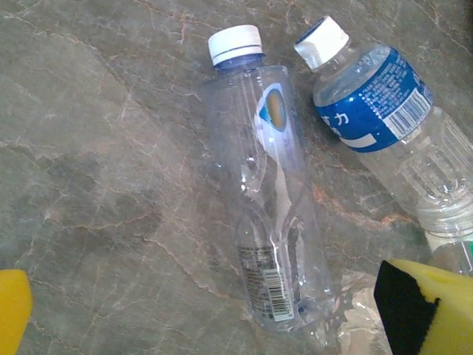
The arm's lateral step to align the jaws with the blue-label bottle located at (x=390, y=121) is 11.8 centimetres to the right.
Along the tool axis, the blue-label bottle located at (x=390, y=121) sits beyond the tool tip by 13.9 centimetres.
